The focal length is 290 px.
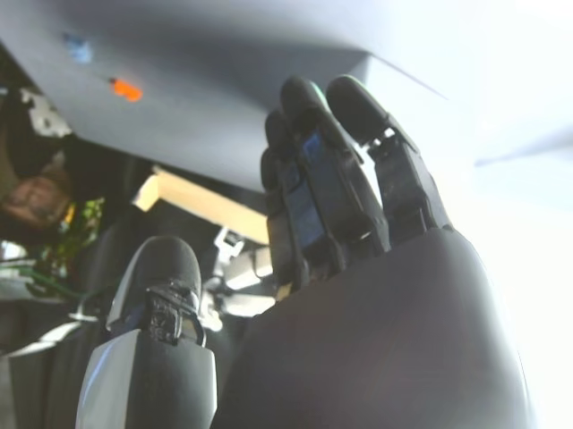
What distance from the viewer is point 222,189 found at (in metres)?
0.91

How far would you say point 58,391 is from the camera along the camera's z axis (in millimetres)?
813

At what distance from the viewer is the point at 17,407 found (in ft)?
2.58

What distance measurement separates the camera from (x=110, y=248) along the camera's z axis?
85.4 centimetres

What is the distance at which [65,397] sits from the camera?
0.82 m

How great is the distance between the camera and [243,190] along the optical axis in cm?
91.6

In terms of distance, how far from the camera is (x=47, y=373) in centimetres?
80.9

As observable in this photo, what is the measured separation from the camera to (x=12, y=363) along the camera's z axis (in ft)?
2.59
